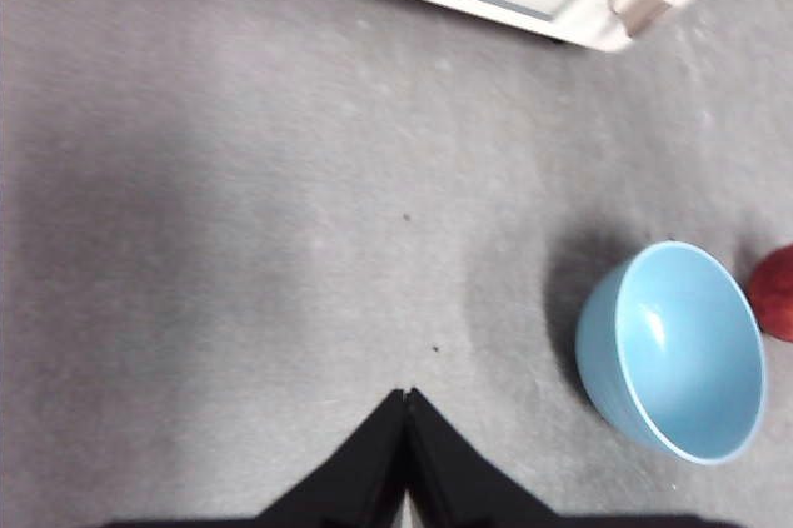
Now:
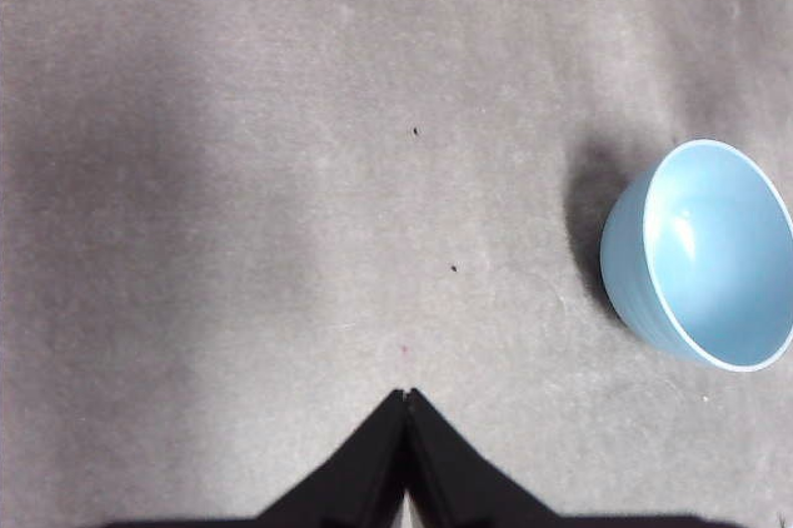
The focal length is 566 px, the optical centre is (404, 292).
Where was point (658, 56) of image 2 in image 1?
[634, 158]
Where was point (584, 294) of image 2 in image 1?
[560, 379]
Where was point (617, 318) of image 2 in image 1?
[590, 404]
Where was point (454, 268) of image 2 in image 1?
[436, 348]
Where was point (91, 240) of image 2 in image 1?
[90, 310]
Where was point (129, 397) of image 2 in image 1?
[111, 466]
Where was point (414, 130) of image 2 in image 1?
[405, 217]
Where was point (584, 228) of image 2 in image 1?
[561, 314]
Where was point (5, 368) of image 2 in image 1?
out of view
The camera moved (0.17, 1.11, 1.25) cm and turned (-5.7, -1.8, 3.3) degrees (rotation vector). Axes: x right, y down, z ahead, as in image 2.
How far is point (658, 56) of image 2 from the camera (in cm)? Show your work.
In image 1: (634, 158)
Lens distortion: small
With the camera's turn undone = (634, 158) rotated by (5.7, 1.8, -3.3) degrees = (652, 80)
Parallax in y = 80 − 56 = 24 px
Pixels from centre = 80 − 292 = -212 px
Depth = (focal length × move down − pixels from centre × move ahead) / parallax = (566 × 1.11 − (-212) × 1.25) / 24 = (628.26 − (-265)) / 24 = 893.26 / 24 = 37.2 cm
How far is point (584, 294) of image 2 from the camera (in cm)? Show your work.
In image 1: (560, 379)
Lens distortion: small
With the camera's turn undone = (560, 379) rotated by (5.7, 1.8, -3.3) degrees = (581, 313)
Parallax in y = 313 − 294 = 19 px
Pixels from centre = 313 − 292 = 21 px
Depth = (focal length × move down − pixels from centre × move ahead) / parallax = (566 × 1.11 − 21 × 1.25) / 19 = (628.26 − 26.25) / 19 = 602.01 / 19 = 31.7 cm
